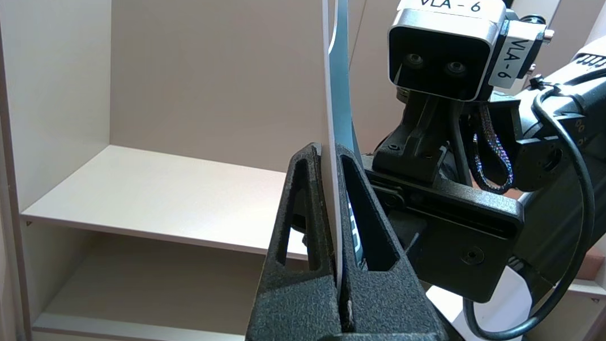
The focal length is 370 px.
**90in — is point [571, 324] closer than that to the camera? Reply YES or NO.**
YES

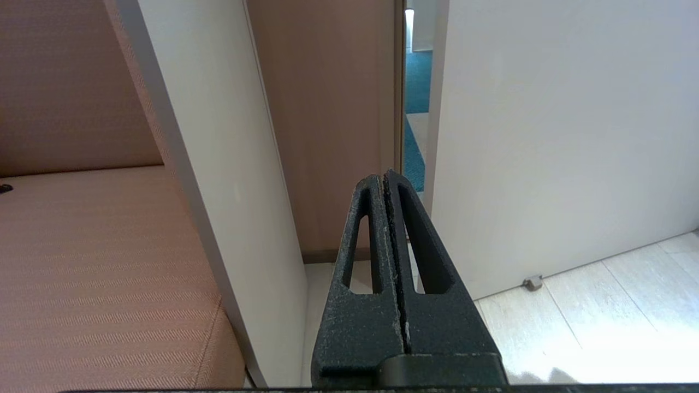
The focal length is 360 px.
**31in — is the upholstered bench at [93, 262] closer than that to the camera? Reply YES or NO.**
YES

